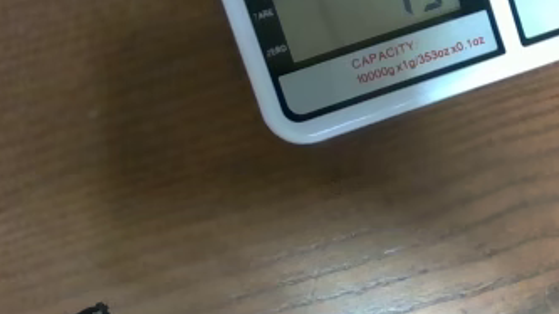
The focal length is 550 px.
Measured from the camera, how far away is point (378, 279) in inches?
6.52

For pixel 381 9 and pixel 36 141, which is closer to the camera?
pixel 381 9

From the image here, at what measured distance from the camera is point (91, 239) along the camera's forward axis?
170 millimetres

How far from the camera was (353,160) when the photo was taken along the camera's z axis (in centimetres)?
16.7

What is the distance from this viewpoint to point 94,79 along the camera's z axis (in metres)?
0.171

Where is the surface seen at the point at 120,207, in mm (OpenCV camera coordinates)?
(-46, 15, 170)

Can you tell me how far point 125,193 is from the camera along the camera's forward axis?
0.557 feet

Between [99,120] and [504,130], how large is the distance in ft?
0.407

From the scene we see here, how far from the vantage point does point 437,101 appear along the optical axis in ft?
0.547

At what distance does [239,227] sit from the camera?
0.551 ft

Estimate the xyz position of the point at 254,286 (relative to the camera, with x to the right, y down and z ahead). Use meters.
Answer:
(-0.007, 0.039, 0.167)

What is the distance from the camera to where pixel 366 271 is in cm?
16.6

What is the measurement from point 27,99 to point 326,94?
0.088 metres

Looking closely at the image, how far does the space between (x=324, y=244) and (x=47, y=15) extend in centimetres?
10.7

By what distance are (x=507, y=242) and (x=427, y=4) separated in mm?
78

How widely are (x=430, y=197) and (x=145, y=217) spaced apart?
0.284 ft

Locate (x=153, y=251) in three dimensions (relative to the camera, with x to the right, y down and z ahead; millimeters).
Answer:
(-36, 28, 169)

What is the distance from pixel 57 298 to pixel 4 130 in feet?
0.169

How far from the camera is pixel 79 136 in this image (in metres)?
0.171
